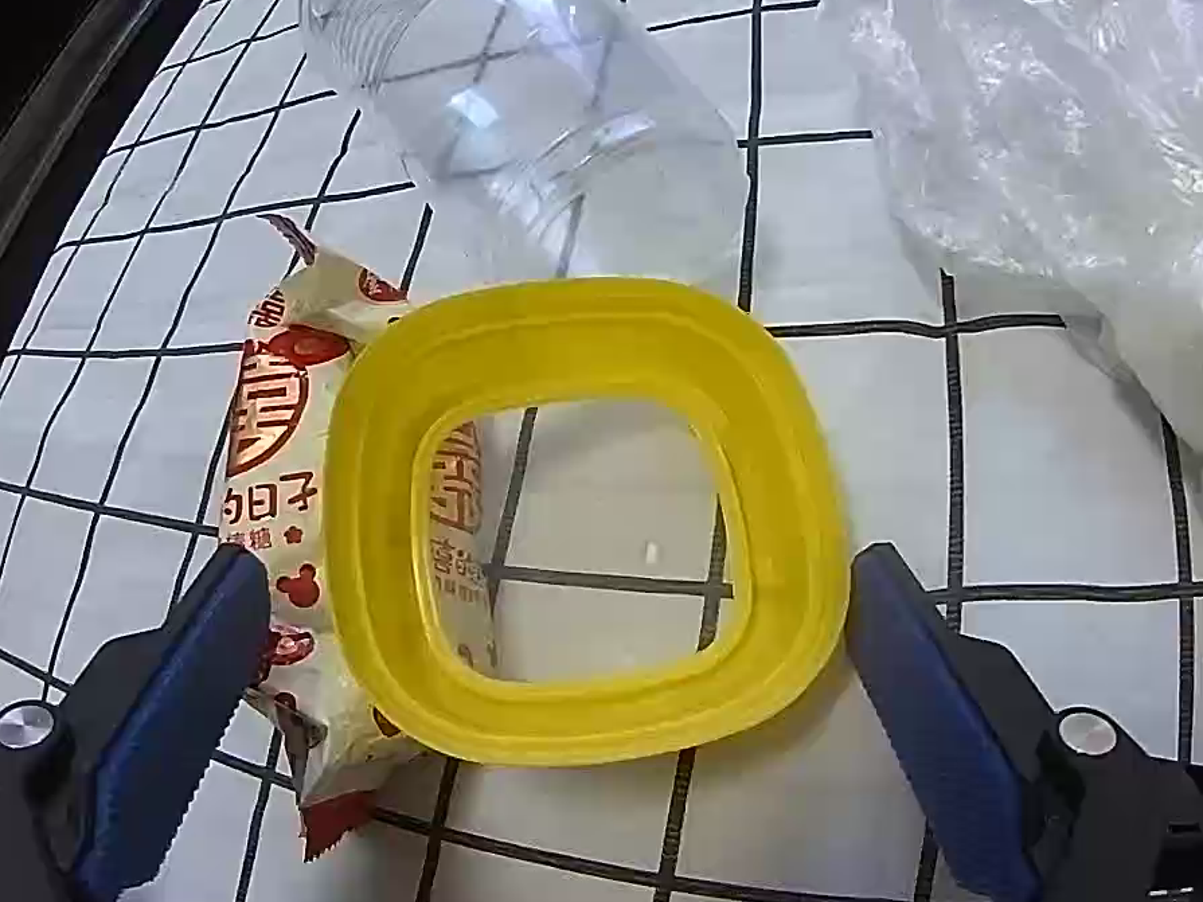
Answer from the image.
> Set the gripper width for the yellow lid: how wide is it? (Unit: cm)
7.3 cm
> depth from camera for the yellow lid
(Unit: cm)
12.9 cm
